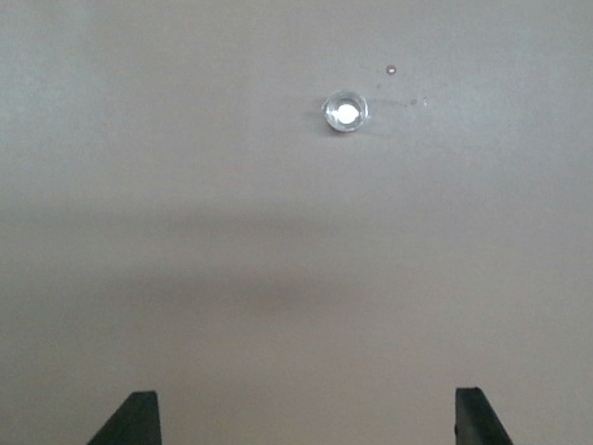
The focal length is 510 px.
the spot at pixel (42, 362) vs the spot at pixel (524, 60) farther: The spot at pixel (42, 362)
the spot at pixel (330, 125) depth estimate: 62 cm
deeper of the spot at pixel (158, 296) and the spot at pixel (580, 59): The spot at pixel (158, 296)
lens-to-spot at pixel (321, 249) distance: 65 cm
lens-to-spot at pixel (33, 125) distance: 67 cm
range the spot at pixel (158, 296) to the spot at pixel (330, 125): 32 cm
